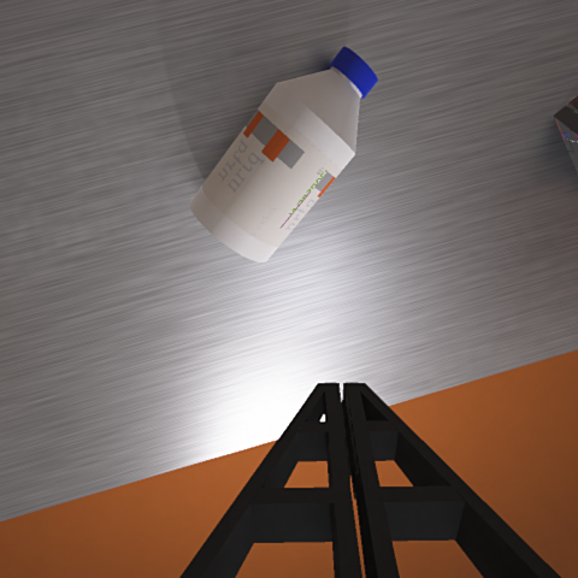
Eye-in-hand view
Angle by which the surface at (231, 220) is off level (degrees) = 17
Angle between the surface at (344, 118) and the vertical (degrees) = 49
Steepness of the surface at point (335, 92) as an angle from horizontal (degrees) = 40
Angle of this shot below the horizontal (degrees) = 61
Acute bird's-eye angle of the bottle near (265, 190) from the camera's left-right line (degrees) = 51
